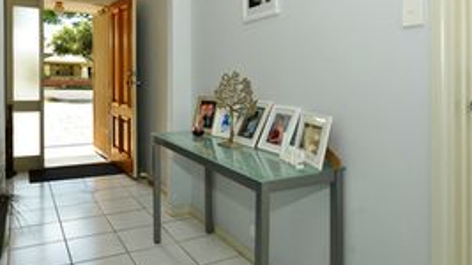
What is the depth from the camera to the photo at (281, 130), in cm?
178.3
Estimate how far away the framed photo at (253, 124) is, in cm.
195.0
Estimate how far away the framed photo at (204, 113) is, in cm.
232.6
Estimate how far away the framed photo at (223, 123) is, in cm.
219.9
